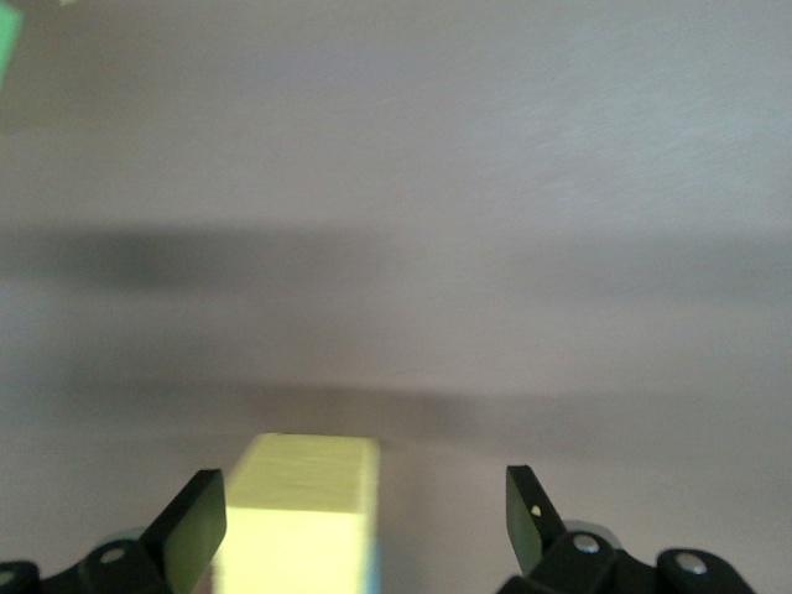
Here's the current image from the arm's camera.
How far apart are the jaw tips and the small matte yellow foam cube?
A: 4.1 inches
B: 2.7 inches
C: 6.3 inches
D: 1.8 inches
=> D
